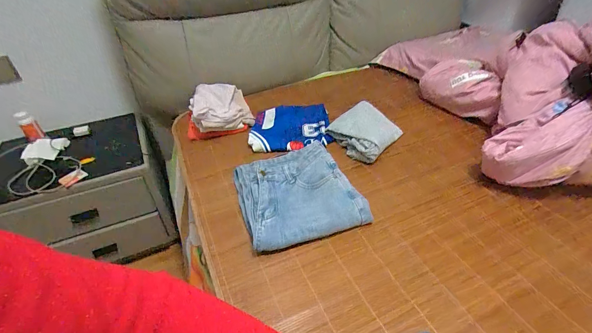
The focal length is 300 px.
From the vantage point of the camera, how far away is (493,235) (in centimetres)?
63.6

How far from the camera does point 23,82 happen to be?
3.559 feet

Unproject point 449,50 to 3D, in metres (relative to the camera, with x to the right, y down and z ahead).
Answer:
(0.661, -0.499, 1.311)

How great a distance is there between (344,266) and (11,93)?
4.260 ft

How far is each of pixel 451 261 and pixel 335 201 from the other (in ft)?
0.815

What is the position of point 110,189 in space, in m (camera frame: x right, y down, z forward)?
(-0.618, 0.076, 1.011)

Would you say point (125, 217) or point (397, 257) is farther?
point (125, 217)

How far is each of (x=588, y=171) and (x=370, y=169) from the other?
45.5 centimetres

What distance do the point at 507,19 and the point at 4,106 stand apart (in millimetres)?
2072

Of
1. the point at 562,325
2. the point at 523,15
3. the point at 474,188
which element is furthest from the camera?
the point at 523,15

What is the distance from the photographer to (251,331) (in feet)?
1.077

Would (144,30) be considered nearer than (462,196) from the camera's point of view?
No

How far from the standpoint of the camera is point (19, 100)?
1091mm

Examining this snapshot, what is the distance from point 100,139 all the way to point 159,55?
0.395m

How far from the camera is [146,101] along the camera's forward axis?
3.765 ft

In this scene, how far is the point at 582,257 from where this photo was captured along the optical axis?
23.02 inches

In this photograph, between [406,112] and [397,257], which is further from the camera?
[406,112]

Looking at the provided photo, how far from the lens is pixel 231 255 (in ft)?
2.005

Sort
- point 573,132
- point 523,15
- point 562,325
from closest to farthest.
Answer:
point 562,325
point 573,132
point 523,15

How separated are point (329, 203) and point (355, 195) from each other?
5.9 cm

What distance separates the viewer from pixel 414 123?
1.047m

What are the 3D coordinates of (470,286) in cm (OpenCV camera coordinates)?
(31.3, 21.6, 54.5)

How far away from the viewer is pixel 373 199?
71.0 cm
